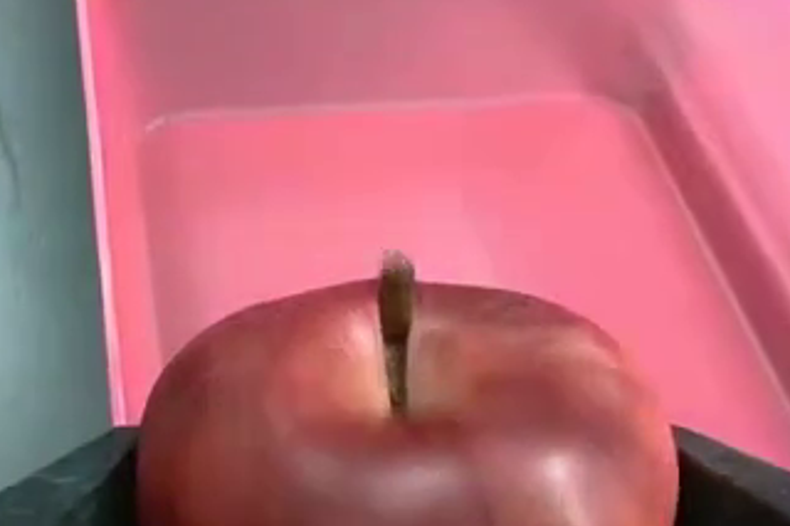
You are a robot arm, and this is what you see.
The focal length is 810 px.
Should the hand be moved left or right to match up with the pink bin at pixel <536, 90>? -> right
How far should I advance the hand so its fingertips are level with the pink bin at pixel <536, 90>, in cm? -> around 18.2 cm
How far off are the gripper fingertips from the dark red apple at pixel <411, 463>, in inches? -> around 1.3 in
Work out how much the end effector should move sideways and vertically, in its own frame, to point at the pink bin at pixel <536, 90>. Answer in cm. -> right 5.4 cm and up 3.7 cm
